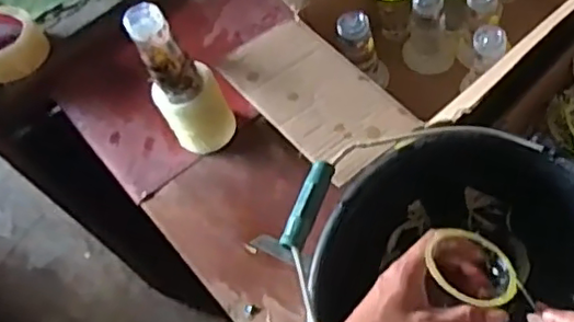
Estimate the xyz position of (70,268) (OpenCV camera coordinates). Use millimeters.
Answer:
(-479, 240, 1654)

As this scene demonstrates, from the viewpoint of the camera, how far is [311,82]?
2.443ft

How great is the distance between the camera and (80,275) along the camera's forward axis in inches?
64.65

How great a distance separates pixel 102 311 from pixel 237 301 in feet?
2.941

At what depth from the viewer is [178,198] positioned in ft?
2.846

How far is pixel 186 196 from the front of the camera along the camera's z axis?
34.11 inches

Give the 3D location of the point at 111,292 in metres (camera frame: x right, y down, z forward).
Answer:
(-0.379, 0.290, 1.606)

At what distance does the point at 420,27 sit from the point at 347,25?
10.2 centimetres

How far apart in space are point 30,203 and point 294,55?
46.67 inches

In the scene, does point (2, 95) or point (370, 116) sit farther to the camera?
point (2, 95)

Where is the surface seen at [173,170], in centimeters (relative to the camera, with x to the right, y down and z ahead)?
(-14.1, 0.9, 89.3)

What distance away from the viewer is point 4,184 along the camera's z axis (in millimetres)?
1799

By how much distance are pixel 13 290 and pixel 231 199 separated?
102.2 centimetres

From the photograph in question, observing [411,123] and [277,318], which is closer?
[411,123]

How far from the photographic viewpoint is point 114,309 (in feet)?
5.234

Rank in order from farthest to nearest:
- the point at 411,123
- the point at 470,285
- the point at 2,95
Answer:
1. the point at 2,95
2. the point at 411,123
3. the point at 470,285

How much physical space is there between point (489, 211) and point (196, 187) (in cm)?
40.1

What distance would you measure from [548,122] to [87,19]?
70.6 centimetres

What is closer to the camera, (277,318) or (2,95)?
(277,318)

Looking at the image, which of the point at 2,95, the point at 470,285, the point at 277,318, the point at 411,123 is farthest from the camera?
the point at 2,95

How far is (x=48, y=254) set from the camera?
1694 millimetres

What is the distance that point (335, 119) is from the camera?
2.332ft

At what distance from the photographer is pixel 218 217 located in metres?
0.846
